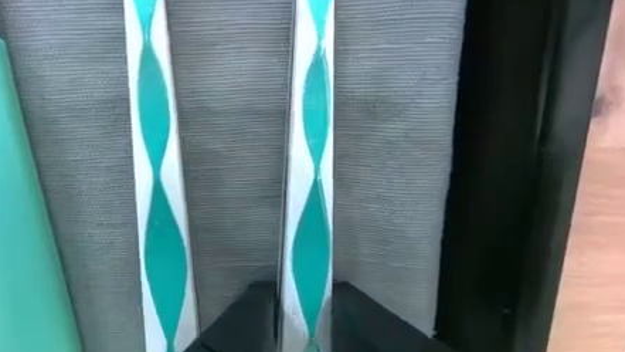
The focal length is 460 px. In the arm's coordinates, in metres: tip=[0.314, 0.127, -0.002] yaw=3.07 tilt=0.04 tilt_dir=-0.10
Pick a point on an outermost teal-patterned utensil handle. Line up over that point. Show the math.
Outermost teal-patterned utensil handle: pixel (309, 188)
Where the gripper would land: (310, 307)
Offset right in the picture: about -0.001 m
Offset up in the picture: about 0.029 m
Picture right, in the arm's axes = (cos(yaw), sin(yaw)) = (cos(3.07), sin(3.07)) = (-0.997, 0.072)
Picture up, in the arm's axes = (-sin(yaw), cos(yaw)) = (-0.072, -0.997)
Move = offset right * picture right + offset up * picture up = -0.001 * (-0.997, 0.072) + 0.029 * (-0.072, -0.997) = (-0.001, -0.029) m
Goal = tip + move = (0.314, 0.127) + (-0.001, -0.029) = (0.313, 0.098) m
Length of the move = sqrt((-0.001)^2 + (-0.029)^2) = 0.029 m
Already lined up (within 0.02 m)? 0.029 >= 0.02, so no
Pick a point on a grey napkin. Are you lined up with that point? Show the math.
Grey napkin: pixel (71, 117)
Where the gripper would land: (310, 307)
Offset right in the picture: about -0.051 m
Offset up in the picture: about 0.043 m
Picture right, in the arm's axes = (cos(yaw), sin(yaw)) = (cos(3.07), sin(3.07)) = (-0.997, 0.072)
Picture up, in the arm's axes = (-sin(yaw), cos(yaw)) = (-0.072, -0.997)
Move = offset right * picture right + offset up * picture up = -0.051 * (-0.997, 0.072) + 0.043 * (-0.072, -0.997) = (0.048, -0.047) m
Goal = tip + move = (0.314, 0.127) + (0.048, -0.047) = (0.362, 0.080) m
Length of the move = sqrt(0.048^2 + (-0.047)^2) = 0.067 m
Lined up (within 0.02 m)? 0.067 >= 0.02, so no
